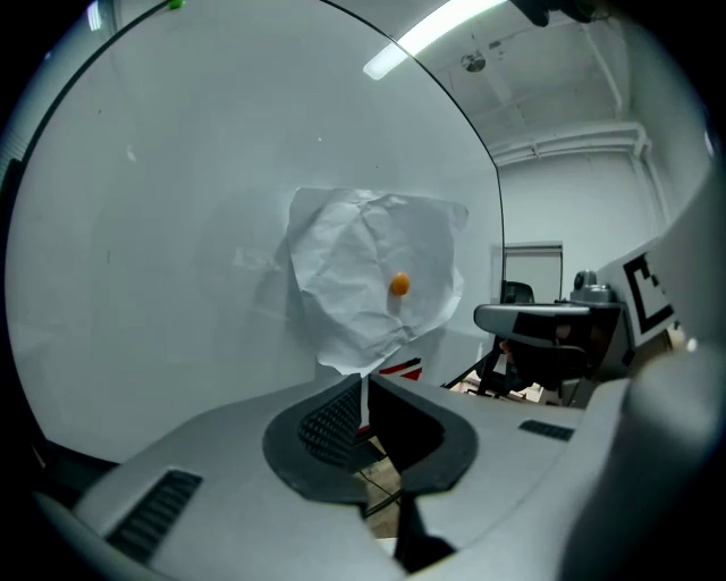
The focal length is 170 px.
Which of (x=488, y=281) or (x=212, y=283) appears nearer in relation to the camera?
(x=212, y=283)

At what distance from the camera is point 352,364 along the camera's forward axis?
0.18 meters

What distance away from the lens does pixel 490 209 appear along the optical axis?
1.609ft

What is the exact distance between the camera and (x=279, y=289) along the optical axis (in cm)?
13.9

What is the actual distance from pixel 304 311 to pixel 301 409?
101mm

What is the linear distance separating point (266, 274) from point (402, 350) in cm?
20.1

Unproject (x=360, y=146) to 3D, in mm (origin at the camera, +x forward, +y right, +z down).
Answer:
(173, -2, -174)

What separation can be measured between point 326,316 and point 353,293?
0.04 metres

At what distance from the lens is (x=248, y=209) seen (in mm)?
118

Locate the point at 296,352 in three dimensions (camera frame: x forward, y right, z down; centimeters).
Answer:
(15.0, -6.1, 5.9)

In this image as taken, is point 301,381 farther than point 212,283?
Yes

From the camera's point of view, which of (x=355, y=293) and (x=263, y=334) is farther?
(x=355, y=293)

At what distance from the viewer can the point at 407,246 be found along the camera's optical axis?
22.6 centimetres

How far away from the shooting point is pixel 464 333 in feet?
1.24

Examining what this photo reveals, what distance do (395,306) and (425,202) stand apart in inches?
6.89

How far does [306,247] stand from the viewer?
0.15 metres

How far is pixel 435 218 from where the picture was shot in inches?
10.27

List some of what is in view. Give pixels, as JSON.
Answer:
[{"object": "long ceiling light", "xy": [437, 33]}]
